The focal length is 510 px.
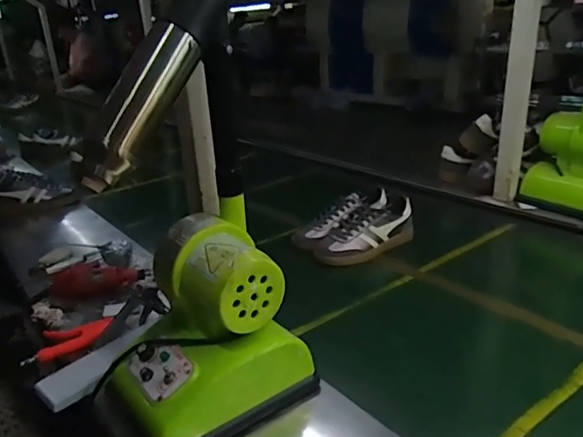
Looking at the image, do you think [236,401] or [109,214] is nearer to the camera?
[236,401]

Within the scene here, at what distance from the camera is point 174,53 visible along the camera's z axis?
0.542 meters

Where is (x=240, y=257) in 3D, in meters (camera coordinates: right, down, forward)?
(-0.061, 0.046, 0.592)

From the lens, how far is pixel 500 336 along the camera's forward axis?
4.848ft

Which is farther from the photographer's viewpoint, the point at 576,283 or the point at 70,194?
the point at 70,194

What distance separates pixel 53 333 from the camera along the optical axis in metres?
0.828

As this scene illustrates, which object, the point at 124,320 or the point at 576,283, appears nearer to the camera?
the point at 124,320

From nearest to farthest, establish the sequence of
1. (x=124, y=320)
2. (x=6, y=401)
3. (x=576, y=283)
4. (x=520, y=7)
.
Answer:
(x=124, y=320)
(x=6, y=401)
(x=520, y=7)
(x=576, y=283)

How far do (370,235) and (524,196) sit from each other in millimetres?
426

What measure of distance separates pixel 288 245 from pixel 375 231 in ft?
0.626

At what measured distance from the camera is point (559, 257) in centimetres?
126.6

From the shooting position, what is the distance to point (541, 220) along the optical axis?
1249mm

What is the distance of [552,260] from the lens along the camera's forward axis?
1290 millimetres

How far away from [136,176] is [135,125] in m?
1.413

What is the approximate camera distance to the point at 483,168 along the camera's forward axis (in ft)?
4.359

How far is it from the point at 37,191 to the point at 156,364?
0.983 m

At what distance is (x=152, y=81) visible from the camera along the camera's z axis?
21.32 inches

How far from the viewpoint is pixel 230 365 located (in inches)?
23.68

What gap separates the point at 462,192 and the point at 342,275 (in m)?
0.433

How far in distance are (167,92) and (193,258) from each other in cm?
19.9

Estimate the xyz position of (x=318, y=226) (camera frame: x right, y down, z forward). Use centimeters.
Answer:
(5.9, 1.9, 113.9)

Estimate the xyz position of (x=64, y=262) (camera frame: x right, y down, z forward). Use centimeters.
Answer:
(-48.3, 9.3, 104.8)

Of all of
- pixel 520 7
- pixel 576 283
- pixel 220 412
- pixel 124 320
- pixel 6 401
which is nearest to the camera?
pixel 220 412
